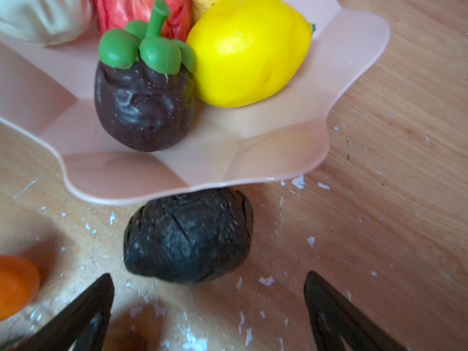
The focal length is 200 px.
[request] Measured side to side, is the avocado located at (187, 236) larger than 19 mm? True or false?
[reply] True
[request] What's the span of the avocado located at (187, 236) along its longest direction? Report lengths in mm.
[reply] 75
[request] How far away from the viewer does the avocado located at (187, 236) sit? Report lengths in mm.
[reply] 98
